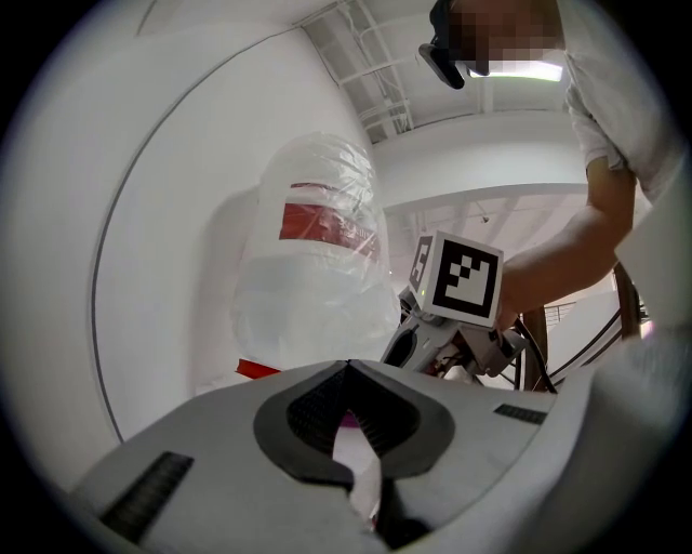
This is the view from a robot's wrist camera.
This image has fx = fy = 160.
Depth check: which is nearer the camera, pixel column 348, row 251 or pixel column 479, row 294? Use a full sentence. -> Depth-wise, of pixel column 348, row 251 and pixel column 479, row 294, the nearer is pixel column 479, row 294.
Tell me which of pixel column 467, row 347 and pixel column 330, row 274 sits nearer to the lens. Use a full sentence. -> Between pixel column 467, row 347 and pixel column 330, row 274, the lens is nearest to pixel column 467, row 347.
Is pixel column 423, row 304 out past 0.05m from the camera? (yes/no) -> Yes
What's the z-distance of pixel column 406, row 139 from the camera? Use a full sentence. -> The distance between the lens and pixel column 406, row 139 is 1.808m.
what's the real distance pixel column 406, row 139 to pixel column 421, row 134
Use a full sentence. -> Taking depth into account, pixel column 406, row 139 and pixel column 421, row 134 are 0.222m apart.
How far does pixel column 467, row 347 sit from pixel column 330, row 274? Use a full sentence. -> The Euclidean distance from pixel column 330, row 274 to pixel column 467, row 347 measures 0.163m.
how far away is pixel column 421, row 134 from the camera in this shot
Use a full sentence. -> The estimated depth of pixel column 421, row 134 from the camera is 1.710m.
